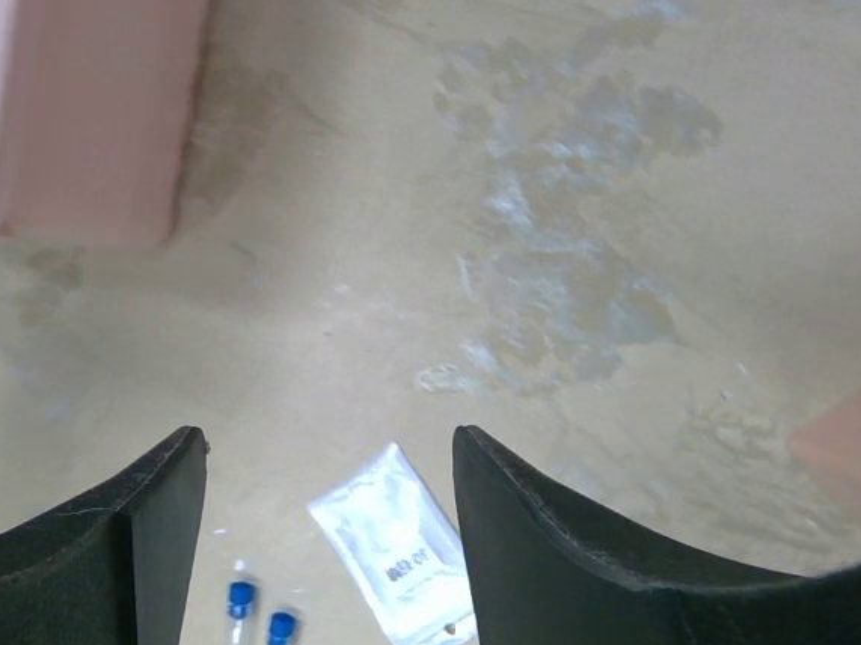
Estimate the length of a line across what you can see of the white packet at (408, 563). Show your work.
True size ≈ 9.4 cm
Edges: (355, 477), (458, 643)
Size in the image = √((458 − 355)² + (643 − 477)²) = 195 px
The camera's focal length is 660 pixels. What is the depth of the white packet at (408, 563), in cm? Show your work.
Depth = focal length × true size / size in the image = 660 × 9.4 / 195 = 31.8 cm
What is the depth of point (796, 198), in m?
0.261
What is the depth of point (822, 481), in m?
0.256
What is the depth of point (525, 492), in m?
0.101
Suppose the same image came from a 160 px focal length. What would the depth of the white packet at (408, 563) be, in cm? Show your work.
Depth = focal length × true size / size in the image = 160 × 9.4 / 195 = 7.7 cm
